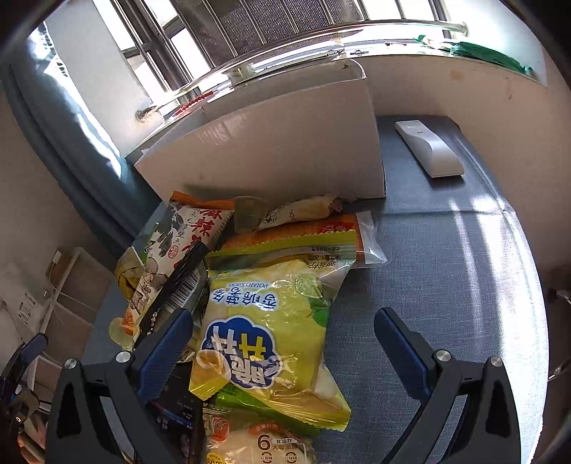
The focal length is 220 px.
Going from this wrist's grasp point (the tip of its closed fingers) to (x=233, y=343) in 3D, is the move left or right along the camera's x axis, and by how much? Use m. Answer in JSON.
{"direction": "left", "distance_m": 0.022}

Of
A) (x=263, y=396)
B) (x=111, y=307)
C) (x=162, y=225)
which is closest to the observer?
(x=263, y=396)

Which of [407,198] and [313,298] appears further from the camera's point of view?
[407,198]

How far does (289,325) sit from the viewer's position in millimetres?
90

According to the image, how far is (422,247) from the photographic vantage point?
6.02 inches

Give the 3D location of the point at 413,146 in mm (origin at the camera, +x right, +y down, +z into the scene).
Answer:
(167, -127, 220)

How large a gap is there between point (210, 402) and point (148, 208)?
2.192 ft

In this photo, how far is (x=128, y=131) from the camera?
586mm

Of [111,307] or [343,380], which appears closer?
[343,380]

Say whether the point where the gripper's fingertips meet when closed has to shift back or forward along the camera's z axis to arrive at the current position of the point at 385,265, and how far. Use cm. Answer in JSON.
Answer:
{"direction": "forward", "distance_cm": 2.9}

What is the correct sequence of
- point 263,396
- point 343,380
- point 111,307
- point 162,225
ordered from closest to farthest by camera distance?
point 263,396, point 343,380, point 162,225, point 111,307

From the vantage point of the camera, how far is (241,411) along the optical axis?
0.374 ft

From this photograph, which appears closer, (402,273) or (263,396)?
(263,396)

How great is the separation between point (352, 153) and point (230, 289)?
15.0cm

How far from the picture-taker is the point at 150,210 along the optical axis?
628mm

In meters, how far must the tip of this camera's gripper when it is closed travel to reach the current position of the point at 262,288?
0.033

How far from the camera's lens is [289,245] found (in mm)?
133

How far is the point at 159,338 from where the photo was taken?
0.076 metres

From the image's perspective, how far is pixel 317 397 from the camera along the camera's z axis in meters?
0.080

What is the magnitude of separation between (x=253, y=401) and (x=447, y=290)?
15.6cm

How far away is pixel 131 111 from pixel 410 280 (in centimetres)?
97.6

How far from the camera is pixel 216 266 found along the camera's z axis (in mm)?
147

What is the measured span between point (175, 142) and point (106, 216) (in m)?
0.617

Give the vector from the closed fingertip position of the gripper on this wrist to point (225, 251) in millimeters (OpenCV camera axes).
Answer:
(-40, -33, 21)

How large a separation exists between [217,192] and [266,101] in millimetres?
126

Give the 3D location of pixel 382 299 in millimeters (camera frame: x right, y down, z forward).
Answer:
(73, 38, 143)

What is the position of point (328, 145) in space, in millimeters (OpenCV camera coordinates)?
(40, -87, 171)
